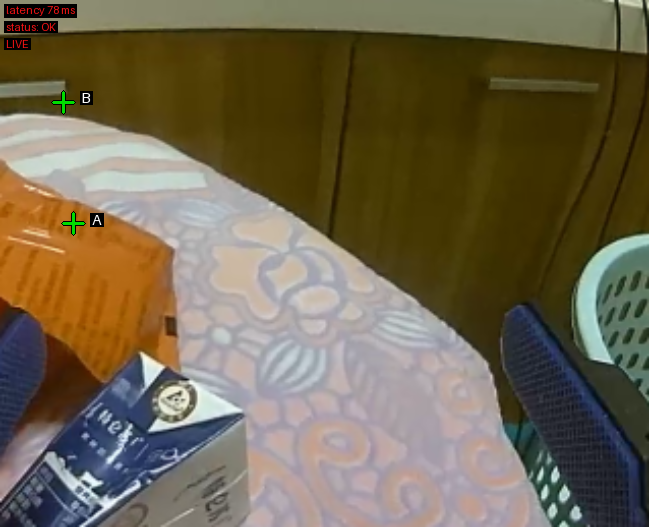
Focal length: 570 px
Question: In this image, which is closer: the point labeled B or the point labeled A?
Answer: The point labeled A

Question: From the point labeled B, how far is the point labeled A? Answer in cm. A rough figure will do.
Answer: 24 cm

